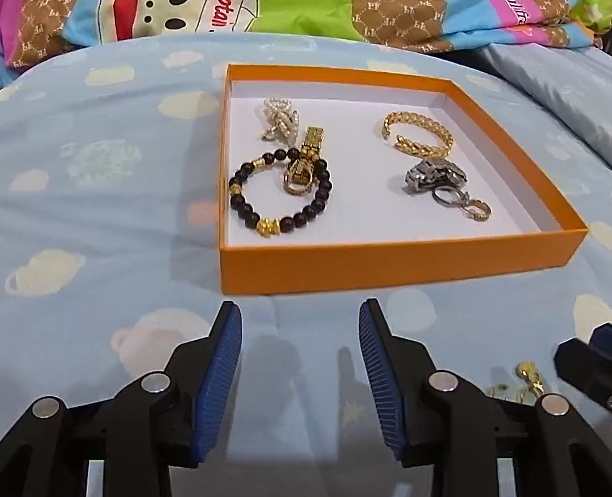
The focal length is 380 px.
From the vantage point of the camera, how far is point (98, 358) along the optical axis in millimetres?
136

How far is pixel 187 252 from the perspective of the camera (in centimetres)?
18.1

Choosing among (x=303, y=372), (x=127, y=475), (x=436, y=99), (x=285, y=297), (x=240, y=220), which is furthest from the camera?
(x=436, y=99)

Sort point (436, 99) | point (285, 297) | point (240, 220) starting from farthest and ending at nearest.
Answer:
point (436, 99) > point (240, 220) > point (285, 297)

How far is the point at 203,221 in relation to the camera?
0.197 m

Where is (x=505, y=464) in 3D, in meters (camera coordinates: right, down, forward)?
(0.079, 0.089, 0.121)

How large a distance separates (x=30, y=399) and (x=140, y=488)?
0.352ft

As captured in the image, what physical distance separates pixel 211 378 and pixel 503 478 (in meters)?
0.122

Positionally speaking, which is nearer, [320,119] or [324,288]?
[324,288]

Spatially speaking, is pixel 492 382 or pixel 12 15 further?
pixel 12 15

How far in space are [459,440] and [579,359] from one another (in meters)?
0.101

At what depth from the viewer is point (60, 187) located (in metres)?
0.200

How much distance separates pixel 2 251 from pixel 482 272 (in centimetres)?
25.8

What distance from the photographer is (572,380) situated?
12.3cm

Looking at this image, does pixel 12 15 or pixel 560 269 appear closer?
pixel 560 269

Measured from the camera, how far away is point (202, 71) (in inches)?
12.94

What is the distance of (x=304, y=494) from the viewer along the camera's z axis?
11.3cm

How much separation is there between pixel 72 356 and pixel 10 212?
0.372 ft

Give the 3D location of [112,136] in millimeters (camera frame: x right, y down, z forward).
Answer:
(-139, -78, 241)

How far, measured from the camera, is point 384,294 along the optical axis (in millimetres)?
175

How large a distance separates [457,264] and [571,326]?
82 millimetres

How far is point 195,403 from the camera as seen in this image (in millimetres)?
76

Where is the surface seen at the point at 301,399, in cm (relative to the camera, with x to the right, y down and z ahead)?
(-0.2, 5.8, 13.9)
